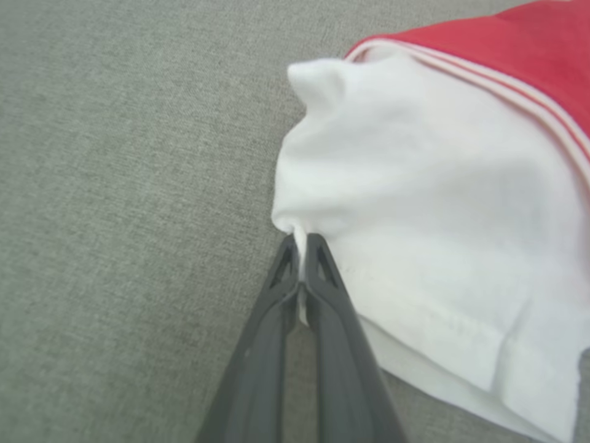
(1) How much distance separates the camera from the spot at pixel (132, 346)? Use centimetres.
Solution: 8.8 centimetres.
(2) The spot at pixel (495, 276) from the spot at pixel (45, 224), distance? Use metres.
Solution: 0.147 metres.
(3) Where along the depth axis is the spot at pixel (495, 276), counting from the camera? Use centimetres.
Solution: 9.6 centimetres.
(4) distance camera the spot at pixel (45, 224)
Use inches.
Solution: 3.8 inches.
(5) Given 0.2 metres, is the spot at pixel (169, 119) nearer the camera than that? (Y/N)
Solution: Y.
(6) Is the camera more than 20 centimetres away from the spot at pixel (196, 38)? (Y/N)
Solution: N.
